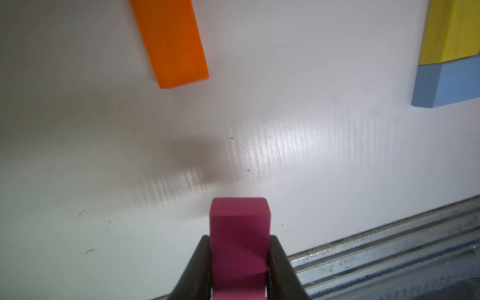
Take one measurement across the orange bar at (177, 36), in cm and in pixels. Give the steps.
Physical span ~ 2.9 cm
Edge pixels: (144, 45), (198, 32)
Span in pixels = sqrt((198 - 144)**2 + (45 - 32)**2) = 56 px
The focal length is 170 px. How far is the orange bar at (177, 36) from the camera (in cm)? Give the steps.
Distance from the camera = focal length * physical span / span in pixels = 170 * 2.9 / 56 = 8.8 cm
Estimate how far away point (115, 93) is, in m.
0.103
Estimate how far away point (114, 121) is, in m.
0.108
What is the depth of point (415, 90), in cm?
12.8
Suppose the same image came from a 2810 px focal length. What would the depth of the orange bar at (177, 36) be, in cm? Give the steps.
Distance from the camera = focal length * physical span / span in pixels = 2810 * 2.9 / 56 = 145.5 cm
